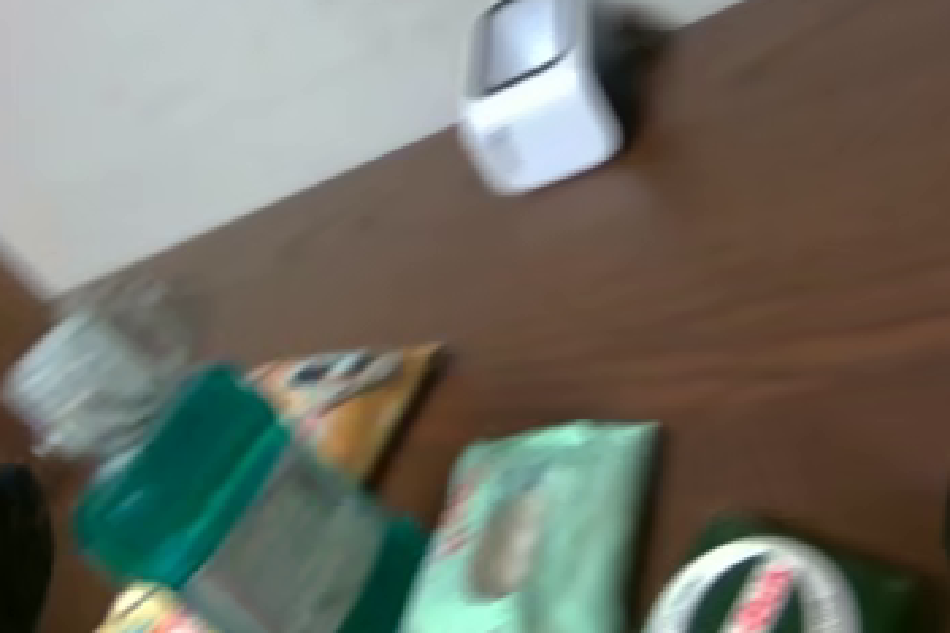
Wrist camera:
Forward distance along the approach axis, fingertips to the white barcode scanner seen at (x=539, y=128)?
41.3 centimeters.
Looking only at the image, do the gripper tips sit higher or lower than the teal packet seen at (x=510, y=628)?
Higher.
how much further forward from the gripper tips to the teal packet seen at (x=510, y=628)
11.5 centimeters.
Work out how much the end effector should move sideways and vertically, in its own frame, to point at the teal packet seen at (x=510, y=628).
0.8 centimeters right, 15.2 centimeters down.
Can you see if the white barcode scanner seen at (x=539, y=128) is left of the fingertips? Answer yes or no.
No.
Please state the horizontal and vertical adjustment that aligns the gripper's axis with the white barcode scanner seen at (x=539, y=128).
3.1 centimeters right, 9.8 centimeters down.
